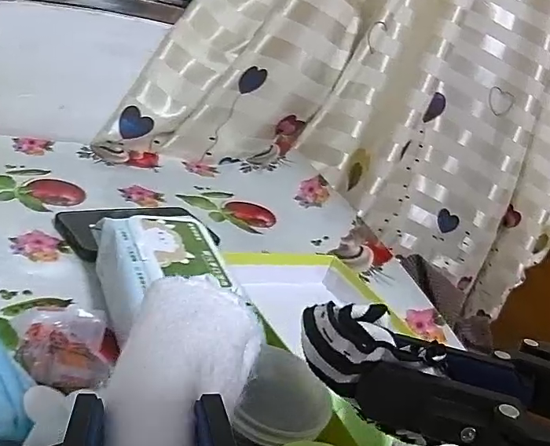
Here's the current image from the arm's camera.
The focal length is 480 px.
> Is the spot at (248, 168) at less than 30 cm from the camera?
no
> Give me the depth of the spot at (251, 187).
64.9 cm.
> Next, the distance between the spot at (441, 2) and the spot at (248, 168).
38.7 cm
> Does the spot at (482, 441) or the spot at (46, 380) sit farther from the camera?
The spot at (46, 380) is the more distant one.
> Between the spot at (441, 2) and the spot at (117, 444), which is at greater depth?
The spot at (441, 2) lies farther out.
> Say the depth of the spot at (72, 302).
31.7 cm.
